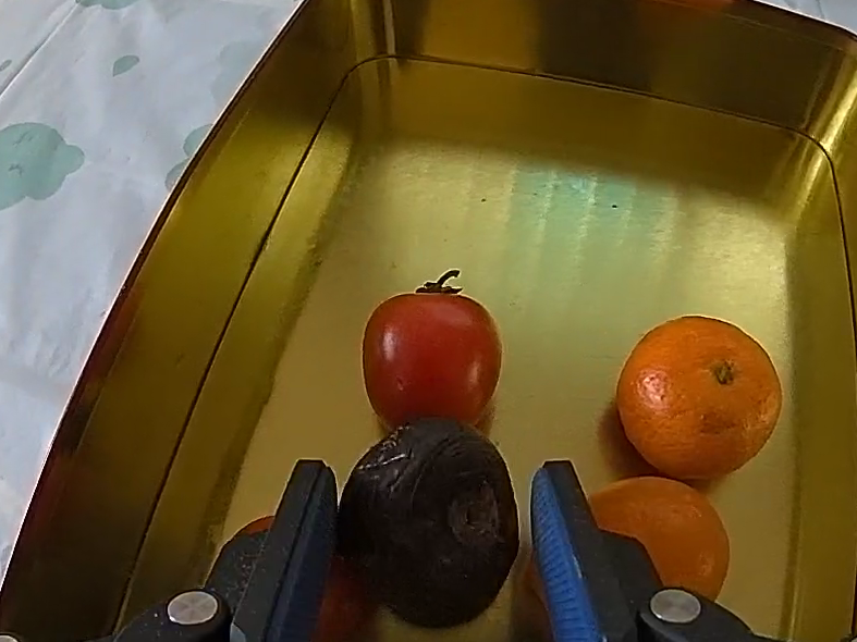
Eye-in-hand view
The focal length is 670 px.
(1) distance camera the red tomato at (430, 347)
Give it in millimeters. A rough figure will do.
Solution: 143 mm
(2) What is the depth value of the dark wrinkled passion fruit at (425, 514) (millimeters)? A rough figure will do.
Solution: 114 mm
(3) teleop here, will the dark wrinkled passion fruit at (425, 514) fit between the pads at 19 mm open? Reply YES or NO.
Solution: NO
